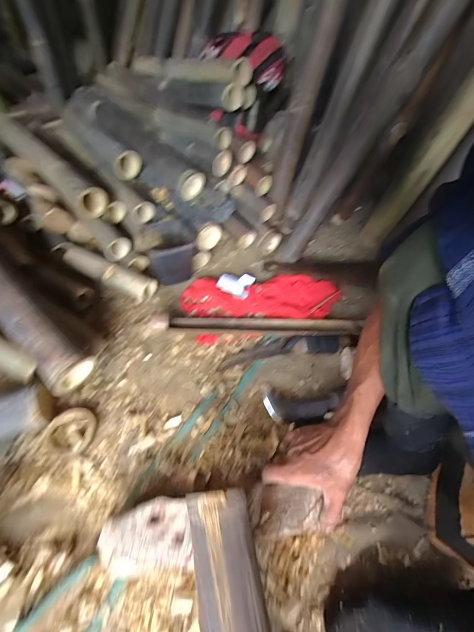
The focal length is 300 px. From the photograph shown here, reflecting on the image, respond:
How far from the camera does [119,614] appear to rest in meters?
0.389

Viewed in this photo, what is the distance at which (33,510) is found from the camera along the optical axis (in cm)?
45.2

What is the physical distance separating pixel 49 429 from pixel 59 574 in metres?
0.209

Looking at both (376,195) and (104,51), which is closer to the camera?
(376,195)

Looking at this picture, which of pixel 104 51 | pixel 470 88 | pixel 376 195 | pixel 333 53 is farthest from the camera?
pixel 104 51

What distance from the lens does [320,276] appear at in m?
0.772

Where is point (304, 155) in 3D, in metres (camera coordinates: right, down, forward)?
(0.207, -0.490, 0.908)

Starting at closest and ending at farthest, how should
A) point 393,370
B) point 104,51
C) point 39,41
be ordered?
point 393,370 < point 39,41 < point 104,51

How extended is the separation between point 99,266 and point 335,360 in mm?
591

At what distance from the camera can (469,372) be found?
8.26 inches

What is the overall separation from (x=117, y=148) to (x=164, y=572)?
975 millimetres

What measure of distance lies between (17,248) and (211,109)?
64.6cm

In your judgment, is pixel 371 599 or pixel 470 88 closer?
pixel 371 599

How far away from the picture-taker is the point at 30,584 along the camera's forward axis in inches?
15.53

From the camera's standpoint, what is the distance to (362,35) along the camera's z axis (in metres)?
0.631

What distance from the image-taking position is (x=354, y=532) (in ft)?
1.510

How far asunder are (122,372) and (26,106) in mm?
1385

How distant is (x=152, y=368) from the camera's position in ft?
2.029

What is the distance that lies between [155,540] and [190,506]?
3.79 inches

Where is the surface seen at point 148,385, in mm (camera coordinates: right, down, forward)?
(-178, 139, 596)

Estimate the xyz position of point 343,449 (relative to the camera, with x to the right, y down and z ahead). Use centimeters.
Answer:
(14.3, 18.0, 39.8)

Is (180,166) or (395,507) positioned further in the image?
(180,166)

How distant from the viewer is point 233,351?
0.658 m
